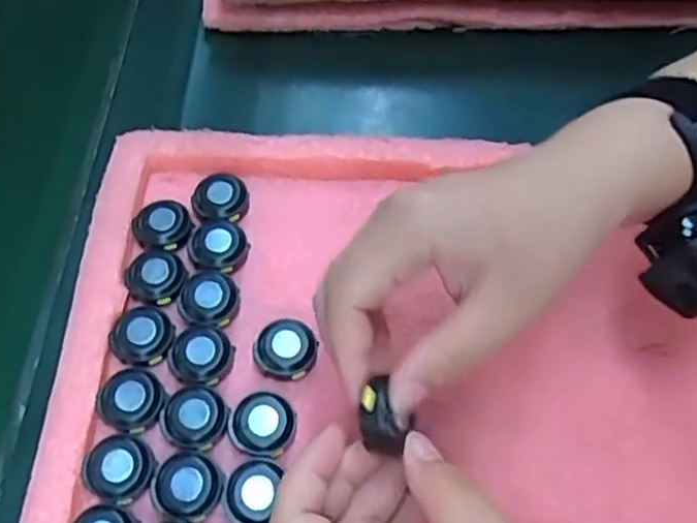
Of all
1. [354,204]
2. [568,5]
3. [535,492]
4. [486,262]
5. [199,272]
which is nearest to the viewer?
[486,262]

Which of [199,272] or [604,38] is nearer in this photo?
[199,272]

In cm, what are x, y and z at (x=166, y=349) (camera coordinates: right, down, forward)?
(-8.9, 4.3, 32.7)

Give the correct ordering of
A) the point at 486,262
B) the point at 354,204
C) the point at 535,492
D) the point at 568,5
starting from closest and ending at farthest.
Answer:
1. the point at 486,262
2. the point at 535,492
3. the point at 354,204
4. the point at 568,5

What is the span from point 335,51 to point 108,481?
30.9 centimetres

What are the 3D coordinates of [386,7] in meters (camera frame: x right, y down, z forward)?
(0.025, -0.165, 0.443)

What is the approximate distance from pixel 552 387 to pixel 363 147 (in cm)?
16.0

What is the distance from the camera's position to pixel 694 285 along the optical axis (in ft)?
0.94

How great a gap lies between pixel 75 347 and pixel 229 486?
10.0 cm

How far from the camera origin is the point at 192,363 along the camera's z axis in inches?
12.59

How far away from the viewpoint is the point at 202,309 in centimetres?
33.4

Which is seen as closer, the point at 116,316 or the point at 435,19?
the point at 116,316

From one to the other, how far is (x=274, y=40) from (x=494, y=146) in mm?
173

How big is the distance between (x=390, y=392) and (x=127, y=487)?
0.13m

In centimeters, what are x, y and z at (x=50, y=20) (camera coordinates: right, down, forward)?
(-23.4, -18.9, 51.8)

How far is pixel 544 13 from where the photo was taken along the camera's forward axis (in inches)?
17.93

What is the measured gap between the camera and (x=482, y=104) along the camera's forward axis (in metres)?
0.47

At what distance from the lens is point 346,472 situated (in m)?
0.26

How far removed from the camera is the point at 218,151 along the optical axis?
38.1 centimetres

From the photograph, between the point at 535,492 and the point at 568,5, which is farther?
the point at 568,5

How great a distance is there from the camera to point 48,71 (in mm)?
494

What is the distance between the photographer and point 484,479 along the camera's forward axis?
1.017 feet

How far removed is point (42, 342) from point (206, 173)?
0.430ft
